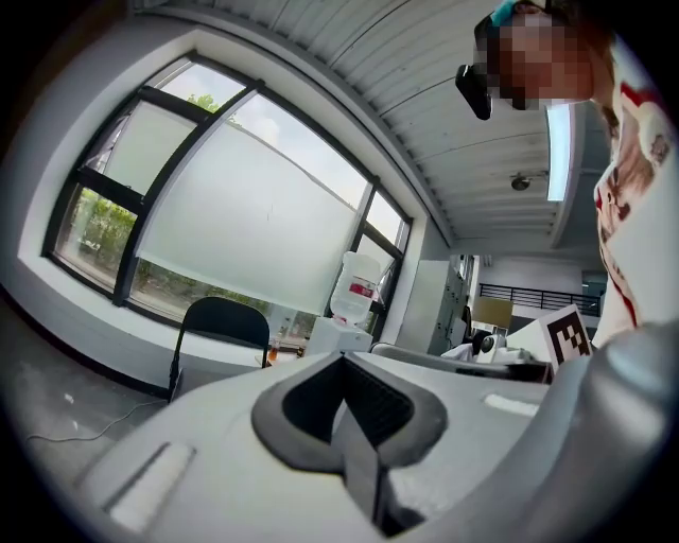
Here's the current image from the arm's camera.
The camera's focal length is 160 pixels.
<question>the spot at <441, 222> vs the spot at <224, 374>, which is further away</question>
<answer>The spot at <441, 222></answer>
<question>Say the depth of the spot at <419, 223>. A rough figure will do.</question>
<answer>2.1m</answer>
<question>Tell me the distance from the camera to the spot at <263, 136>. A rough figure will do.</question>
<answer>1.0m</answer>
